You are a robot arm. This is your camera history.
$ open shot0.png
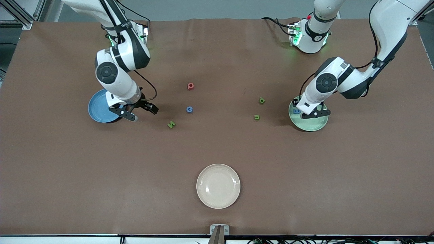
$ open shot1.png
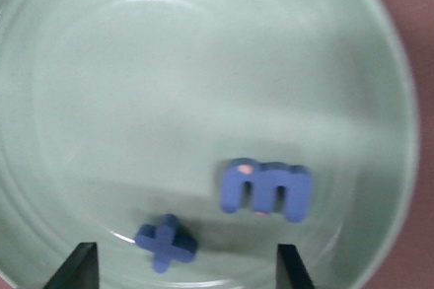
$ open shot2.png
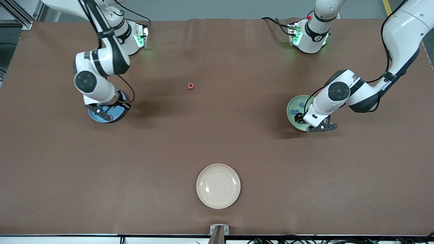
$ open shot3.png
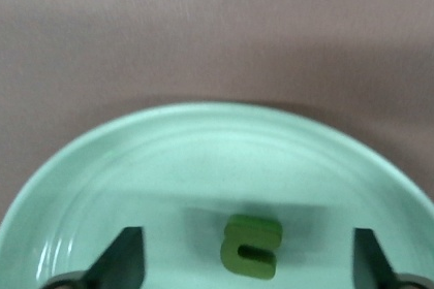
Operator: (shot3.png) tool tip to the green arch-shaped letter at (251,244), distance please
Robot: 0.4 cm.
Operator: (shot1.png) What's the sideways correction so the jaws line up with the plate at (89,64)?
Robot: Left 4.0 cm.
